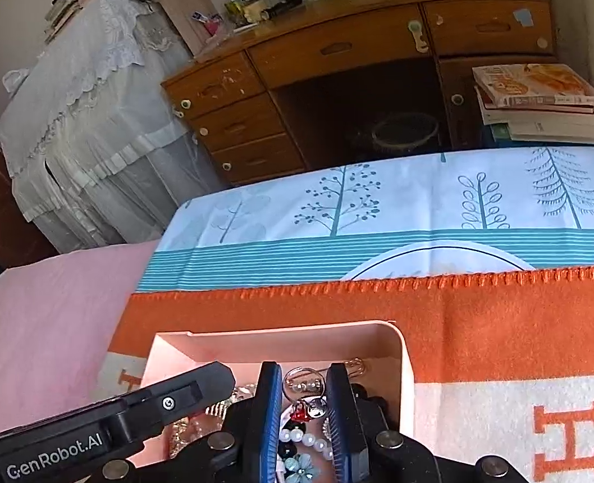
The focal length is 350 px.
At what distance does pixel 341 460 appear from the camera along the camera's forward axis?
0.070m

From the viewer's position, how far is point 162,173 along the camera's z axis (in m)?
1.237

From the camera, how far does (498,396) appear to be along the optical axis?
0.157 metres

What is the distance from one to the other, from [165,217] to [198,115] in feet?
1.694

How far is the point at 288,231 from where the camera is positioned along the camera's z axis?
32.9 cm

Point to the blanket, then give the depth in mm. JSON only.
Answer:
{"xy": [567, 438], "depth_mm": 121}

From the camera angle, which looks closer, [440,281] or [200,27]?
[440,281]

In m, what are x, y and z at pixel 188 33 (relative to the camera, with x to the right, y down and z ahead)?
(-0.424, -0.845, 1.151)

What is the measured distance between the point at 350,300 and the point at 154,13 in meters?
1.388

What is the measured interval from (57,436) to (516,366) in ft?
0.719

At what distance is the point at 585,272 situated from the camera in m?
0.175

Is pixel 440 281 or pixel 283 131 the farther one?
pixel 283 131

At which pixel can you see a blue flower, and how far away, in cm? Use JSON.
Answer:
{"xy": [302, 466], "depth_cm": 15.6}

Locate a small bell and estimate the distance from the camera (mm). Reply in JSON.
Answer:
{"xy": [315, 409], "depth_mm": 187}

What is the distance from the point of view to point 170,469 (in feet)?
0.197

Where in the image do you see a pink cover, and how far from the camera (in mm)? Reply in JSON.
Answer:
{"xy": [61, 327], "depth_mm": 672}

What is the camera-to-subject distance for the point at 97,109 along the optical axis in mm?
1114

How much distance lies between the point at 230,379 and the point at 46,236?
2.506m

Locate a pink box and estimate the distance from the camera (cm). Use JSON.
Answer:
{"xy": [288, 335], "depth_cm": 19.9}

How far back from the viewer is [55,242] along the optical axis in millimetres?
1959

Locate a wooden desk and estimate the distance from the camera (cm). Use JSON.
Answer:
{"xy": [342, 45], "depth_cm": 81.6}

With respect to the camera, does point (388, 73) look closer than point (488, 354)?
No

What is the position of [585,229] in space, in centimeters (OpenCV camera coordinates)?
(22.2, -1.9, 19.8)
